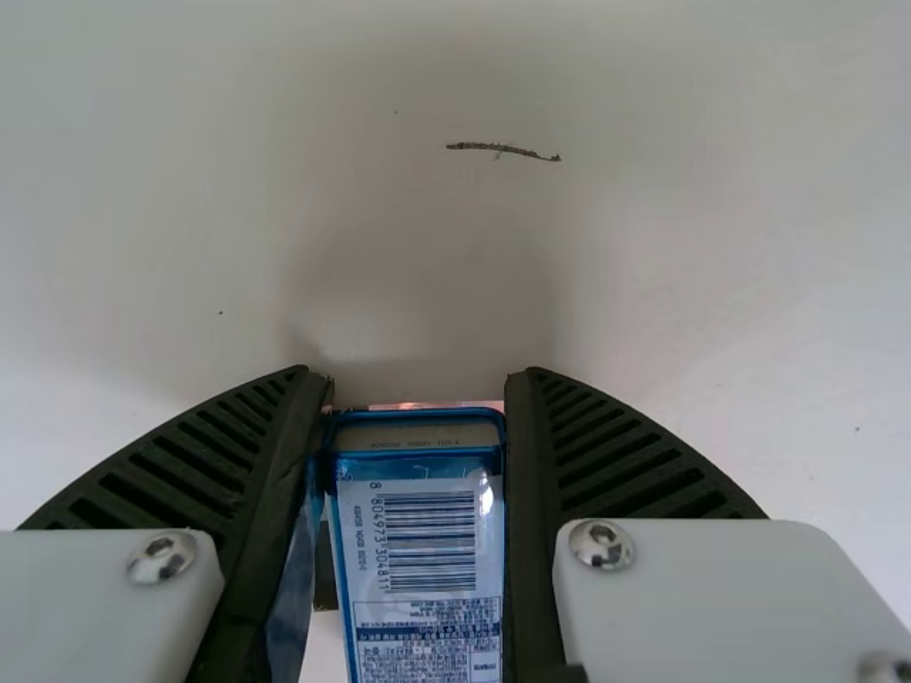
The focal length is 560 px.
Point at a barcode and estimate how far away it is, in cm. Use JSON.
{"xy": [429, 525], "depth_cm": 11.4}
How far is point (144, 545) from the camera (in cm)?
6.6
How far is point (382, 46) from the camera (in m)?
0.10
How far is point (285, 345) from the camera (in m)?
0.12
